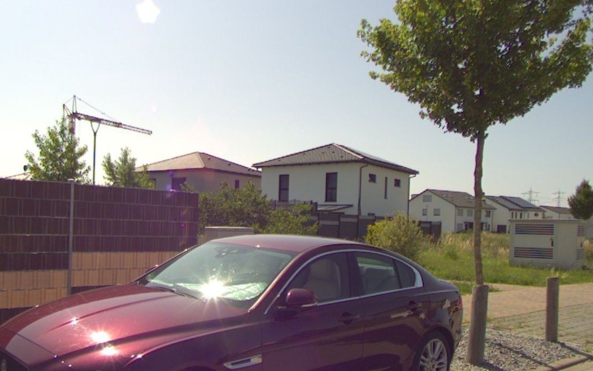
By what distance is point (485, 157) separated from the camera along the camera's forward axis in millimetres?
8162

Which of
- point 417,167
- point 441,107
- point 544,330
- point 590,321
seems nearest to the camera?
point 441,107

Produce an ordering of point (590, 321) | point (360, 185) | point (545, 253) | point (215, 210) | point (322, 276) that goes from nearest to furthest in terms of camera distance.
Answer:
point (322, 276) < point (590, 321) < point (215, 210) < point (545, 253) < point (360, 185)

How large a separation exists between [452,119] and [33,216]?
575 cm

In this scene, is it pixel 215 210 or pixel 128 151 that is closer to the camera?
pixel 215 210

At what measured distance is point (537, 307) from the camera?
11.6m

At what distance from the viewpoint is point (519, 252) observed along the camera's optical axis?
2195cm

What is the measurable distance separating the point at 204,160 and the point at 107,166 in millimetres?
26060

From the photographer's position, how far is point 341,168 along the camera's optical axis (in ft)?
151

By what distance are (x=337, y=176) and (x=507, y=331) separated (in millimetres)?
37163

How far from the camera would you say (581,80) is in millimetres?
8168

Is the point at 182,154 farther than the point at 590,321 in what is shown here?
Yes

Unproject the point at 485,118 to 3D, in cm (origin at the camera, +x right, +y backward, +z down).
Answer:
(237, -810, -80)

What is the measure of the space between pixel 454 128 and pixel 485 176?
964mm

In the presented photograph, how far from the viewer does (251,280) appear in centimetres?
559

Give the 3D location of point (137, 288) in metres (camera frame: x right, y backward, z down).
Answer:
(-1.18, -4.10, 0.73)

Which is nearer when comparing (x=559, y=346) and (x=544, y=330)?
(x=559, y=346)

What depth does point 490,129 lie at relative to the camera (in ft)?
26.5

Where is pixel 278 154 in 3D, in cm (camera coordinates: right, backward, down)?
(-163, -4975, -246)

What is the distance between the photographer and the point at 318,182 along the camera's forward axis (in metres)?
46.8

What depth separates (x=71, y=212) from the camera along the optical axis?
644cm

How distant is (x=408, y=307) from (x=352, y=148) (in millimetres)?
45123

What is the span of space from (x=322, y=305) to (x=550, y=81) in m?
5.24
